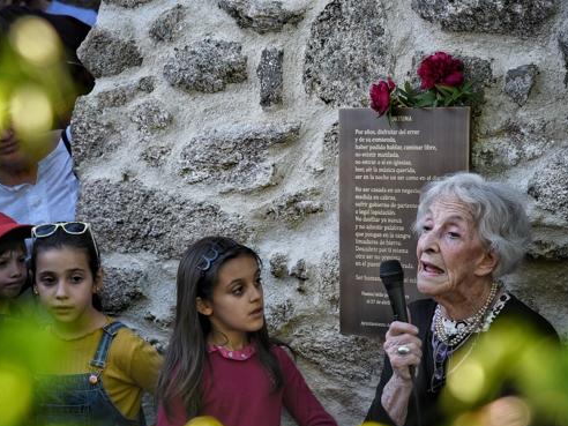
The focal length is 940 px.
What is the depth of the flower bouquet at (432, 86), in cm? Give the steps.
Edge pixels: (369, 101), (471, 84)
Physical size ≈ 29.6 cm
Size in pixels = √((471 - 369)² + (101 - 84)²) = 103 px
Depth = focal length · physical size / size in pixels = 940 · 29.6 / 103 = 270.1 cm
